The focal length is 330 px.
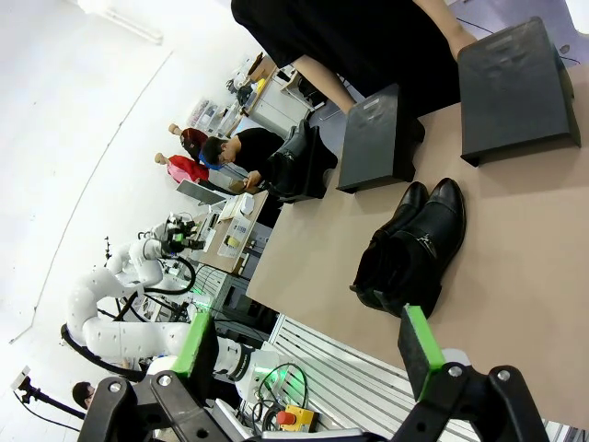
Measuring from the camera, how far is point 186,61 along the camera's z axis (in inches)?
199.87

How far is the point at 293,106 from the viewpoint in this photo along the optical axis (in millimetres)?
4571

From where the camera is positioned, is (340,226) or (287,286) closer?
(340,226)

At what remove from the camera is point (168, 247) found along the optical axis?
1179 mm

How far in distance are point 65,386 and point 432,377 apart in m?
4.880

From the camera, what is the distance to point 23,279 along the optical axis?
3.789m

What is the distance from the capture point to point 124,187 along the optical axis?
4.713 m

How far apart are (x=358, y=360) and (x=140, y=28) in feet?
20.490

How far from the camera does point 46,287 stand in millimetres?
3968

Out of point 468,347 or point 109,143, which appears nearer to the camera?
point 468,347

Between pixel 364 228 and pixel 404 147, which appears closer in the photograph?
pixel 404 147

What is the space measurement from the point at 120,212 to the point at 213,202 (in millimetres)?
2729

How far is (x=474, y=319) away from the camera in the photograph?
1.439ft

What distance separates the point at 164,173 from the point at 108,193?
96.7 centimetres

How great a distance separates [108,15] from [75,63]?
1.108 metres

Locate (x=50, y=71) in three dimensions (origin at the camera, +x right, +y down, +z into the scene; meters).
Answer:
(-4.027, -2.570, 3.990)

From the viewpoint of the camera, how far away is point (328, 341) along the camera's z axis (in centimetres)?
93.1

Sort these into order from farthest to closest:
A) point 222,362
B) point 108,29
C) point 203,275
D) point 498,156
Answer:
1. point 108,29
2. point 203,275
3. point 222,362
4. point 498,156

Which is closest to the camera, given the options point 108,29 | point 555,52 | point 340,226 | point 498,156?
point 555,52

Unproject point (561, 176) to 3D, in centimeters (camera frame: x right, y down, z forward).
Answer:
(40.8, -7.9, 39.2)

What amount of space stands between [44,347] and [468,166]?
17.722ft

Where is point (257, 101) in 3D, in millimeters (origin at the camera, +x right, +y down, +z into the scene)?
(-511, -1692, 4260)

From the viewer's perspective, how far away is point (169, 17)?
469.8 cm
